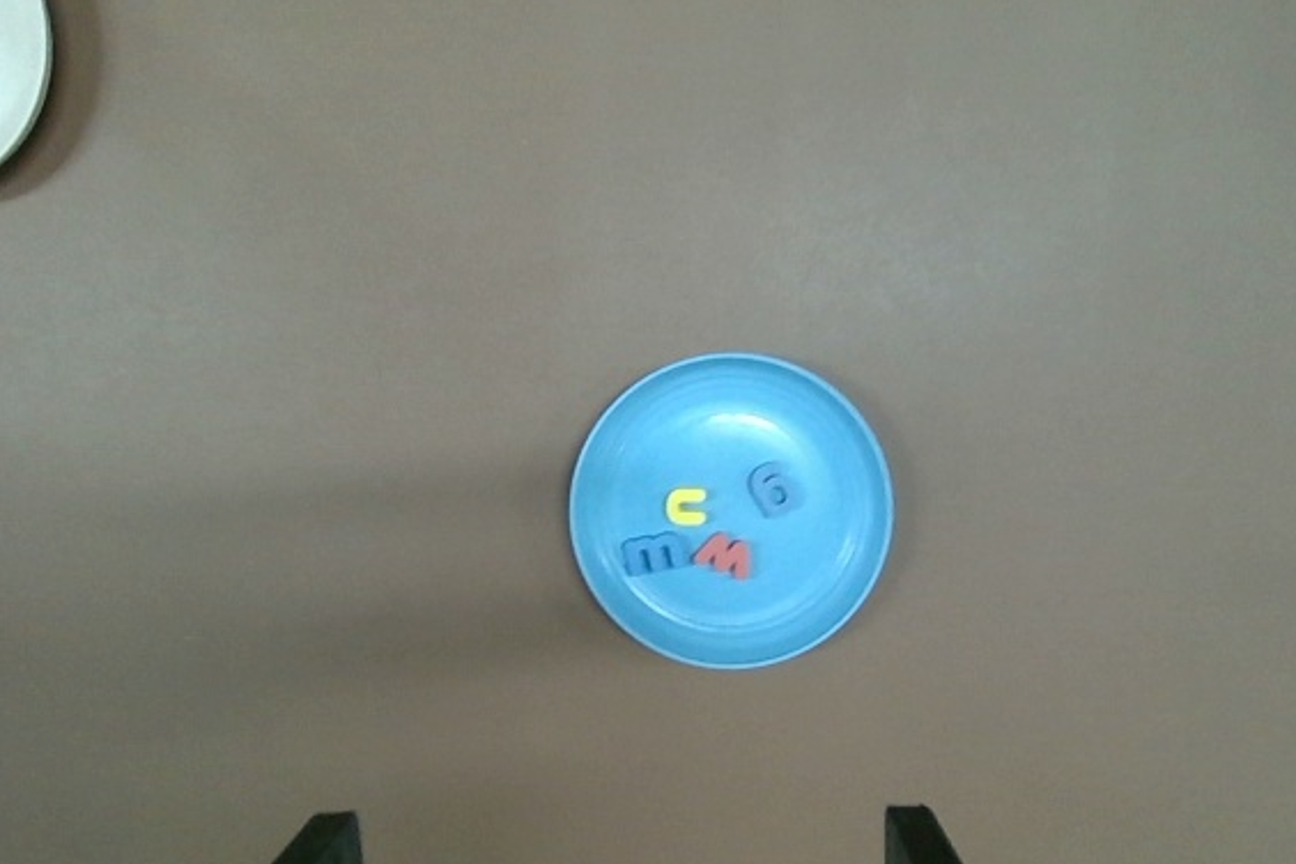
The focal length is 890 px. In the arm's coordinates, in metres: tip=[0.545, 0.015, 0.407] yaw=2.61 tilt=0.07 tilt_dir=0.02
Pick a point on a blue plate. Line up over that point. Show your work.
Blue plate: pixel (734, 504)
Spot straight below the gripper: (700, 495)
Gap right in the image ≈ 0.021 m
Gap up in the image ≈ -0.006 m
Image right, in the arm's axes = (cos(yaw), sin(yaw)) = (cos(2.61), sin(2.61)) = (-0.862, 0.507)
Image up, in the arm's axes = (-sin(yaw), cos(yaw)) = (-0.507, -0.862)
Move = gap right × image right + gap up × image up = 0.021 × (-0.862, 0.507) + (-0.006) × (-0.507, -0.862) = (-0.015, 0.016) m
New position = tip + move = (0.545, 0.015) + (-0.015, 0.016) = (0.530, 0.031) m
Length of the move = √((-0.015)² + 0.016²) = 0.022 m
Lined up before the move (within 0.02 m)? 0.022 ≥ 0.02, so no
